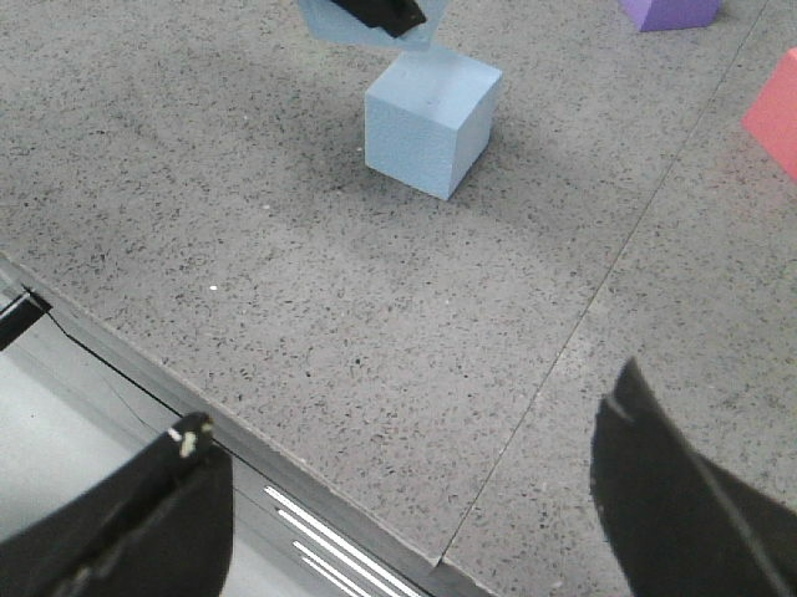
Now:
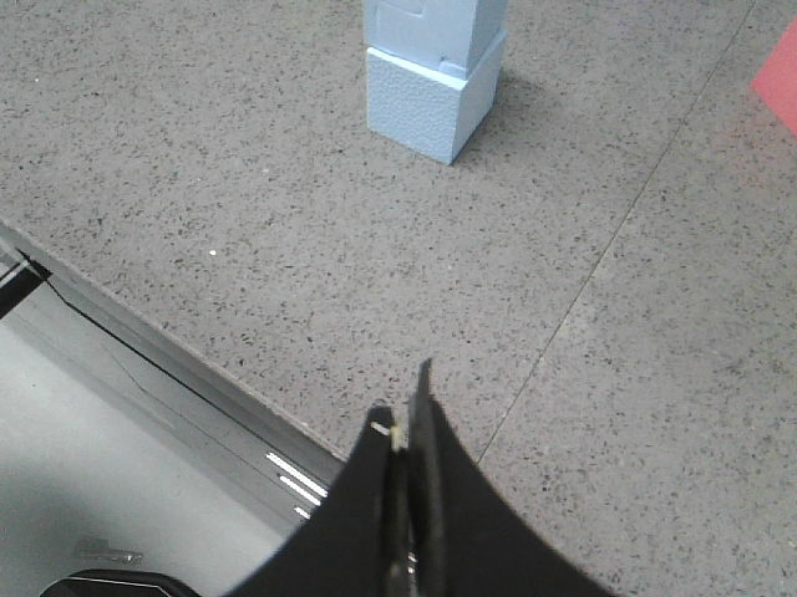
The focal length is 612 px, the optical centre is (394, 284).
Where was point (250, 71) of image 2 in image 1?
[252, 110]
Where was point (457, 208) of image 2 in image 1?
[454, 243]
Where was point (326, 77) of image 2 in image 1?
[326, 116]
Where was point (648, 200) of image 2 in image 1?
[642, 236]
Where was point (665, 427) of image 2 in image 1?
hidden
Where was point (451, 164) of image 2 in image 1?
[448, 200]
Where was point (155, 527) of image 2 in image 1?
hidden
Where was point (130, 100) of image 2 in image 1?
[134, 138]
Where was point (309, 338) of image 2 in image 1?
[307, 374]
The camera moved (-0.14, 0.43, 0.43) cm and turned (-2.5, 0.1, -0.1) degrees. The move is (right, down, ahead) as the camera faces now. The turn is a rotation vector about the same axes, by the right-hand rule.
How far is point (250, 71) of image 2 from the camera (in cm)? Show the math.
Same point in image 1: (252, 110)
Lens distortion: small
Corrected for the turn = (252, 110) rotated by (2.5, -0.1, 0.1) degrees = (249, 80)
Disparity in y = 80 - 71 = 9 px, too small to triangulate
Depth by eye ≈ 40.8 cm
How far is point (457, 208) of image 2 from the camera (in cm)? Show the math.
Same point in image 1: (454, 243)
Lens distortion: small
Corrected for the turn = (454, 243) rotated by (2.5, -0.1, 0.1) degrees = (453, 216)
Disparity in y = 216 - 208 = 8 px, too small to triangulate
Depth by eye ≈ 35.9 cm
